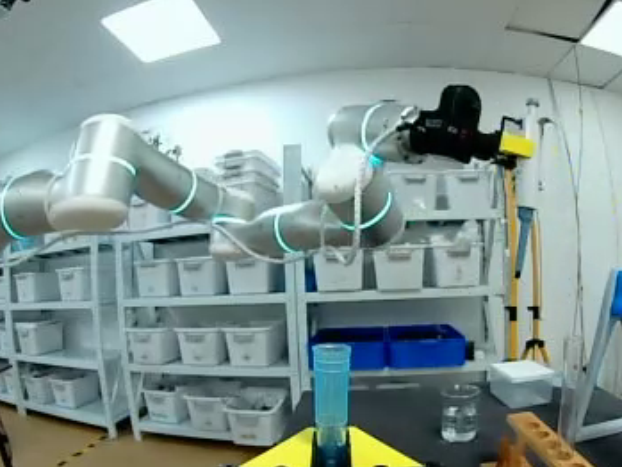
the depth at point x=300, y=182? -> 2097 mm
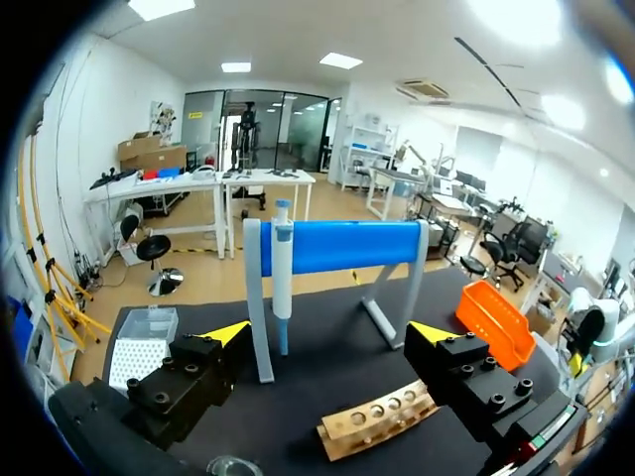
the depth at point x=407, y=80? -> 2783 mm
